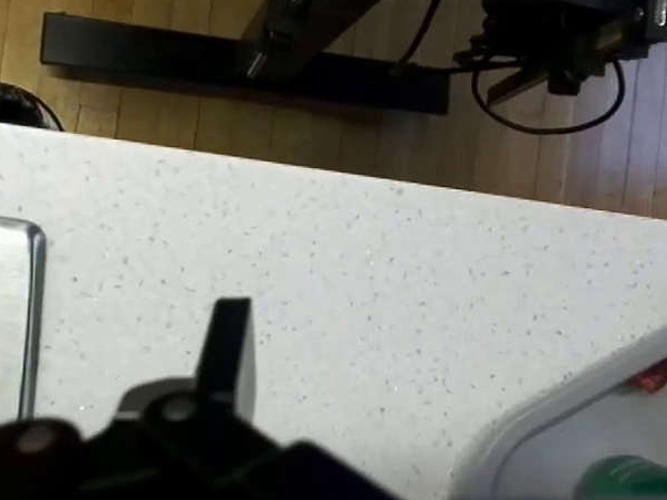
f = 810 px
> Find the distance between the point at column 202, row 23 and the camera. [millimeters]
1248 mm or so.
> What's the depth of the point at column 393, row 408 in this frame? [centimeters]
41.1 cm from the camera.
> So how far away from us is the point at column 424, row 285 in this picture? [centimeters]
That's 41.6 cm.
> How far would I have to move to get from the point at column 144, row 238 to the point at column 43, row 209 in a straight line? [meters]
0.047 m or so.
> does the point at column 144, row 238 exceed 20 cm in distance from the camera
yes
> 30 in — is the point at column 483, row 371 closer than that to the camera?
yes
